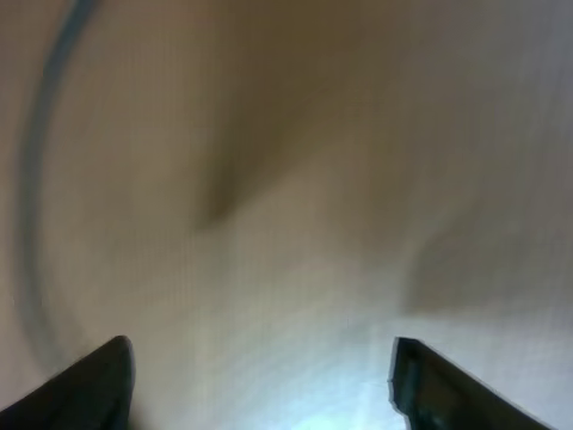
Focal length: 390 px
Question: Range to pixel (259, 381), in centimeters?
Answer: 13.2 centimeters

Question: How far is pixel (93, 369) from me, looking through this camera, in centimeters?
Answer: 7.2 centimeters

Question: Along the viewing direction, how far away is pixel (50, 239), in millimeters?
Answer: 147 millimeters

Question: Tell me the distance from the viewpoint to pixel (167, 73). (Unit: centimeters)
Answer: 12.0 centimeters

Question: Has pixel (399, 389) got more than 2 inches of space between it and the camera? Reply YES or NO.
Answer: YES

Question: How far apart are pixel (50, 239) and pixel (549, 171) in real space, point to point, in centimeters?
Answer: 16.6 centimeters

